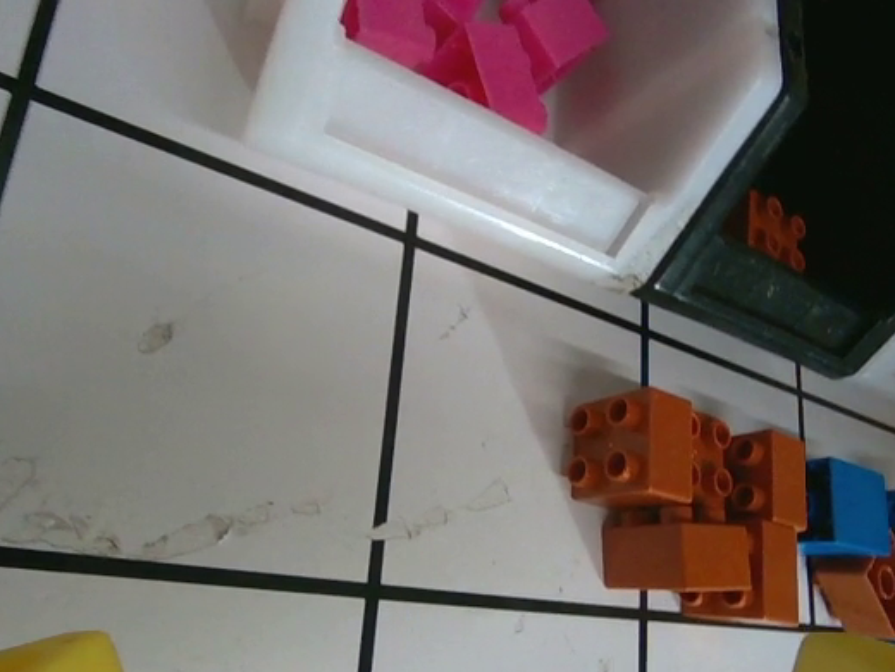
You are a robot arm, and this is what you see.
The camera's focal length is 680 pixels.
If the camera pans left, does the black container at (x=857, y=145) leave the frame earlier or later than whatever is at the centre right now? earlier
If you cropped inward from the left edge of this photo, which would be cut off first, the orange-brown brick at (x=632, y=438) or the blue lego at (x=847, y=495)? the orange-brown brick
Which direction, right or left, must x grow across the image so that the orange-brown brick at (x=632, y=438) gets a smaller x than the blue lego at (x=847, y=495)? right
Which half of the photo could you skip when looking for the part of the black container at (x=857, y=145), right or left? left
